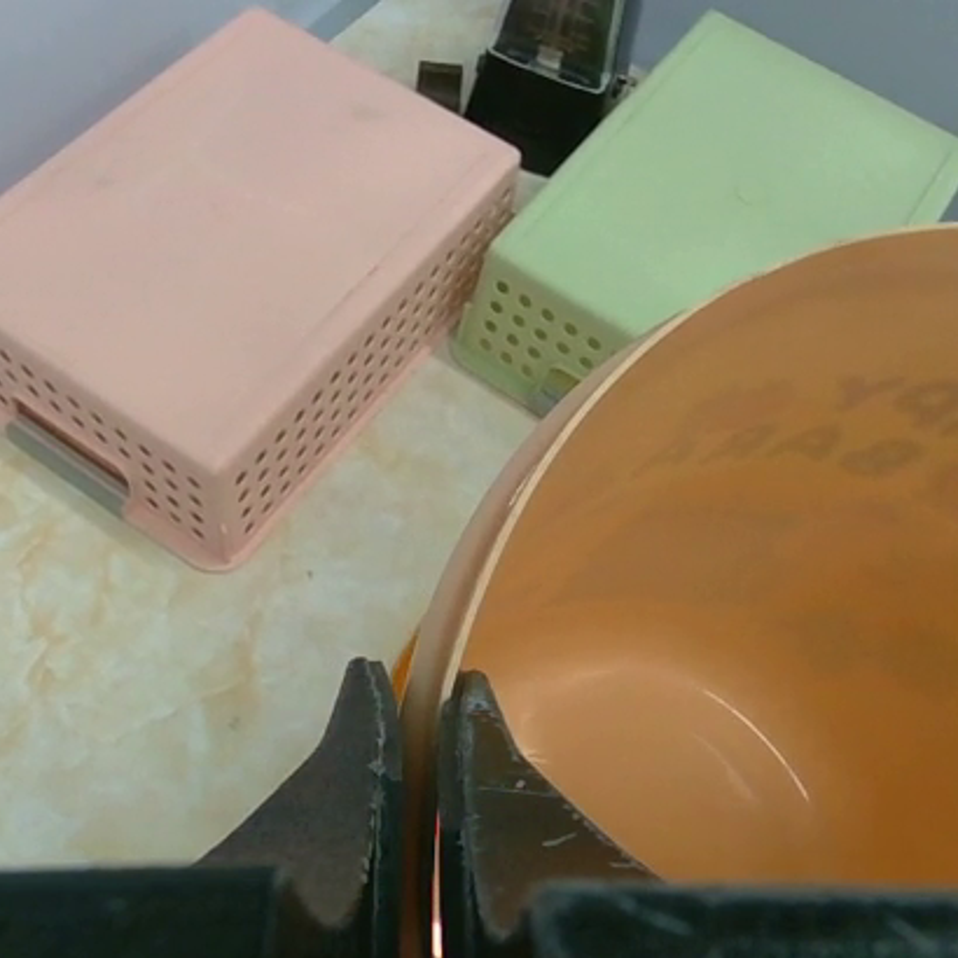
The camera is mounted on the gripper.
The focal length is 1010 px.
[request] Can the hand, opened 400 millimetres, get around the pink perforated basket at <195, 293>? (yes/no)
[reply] yes
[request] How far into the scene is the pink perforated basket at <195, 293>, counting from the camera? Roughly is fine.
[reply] Roughly 19 inches.
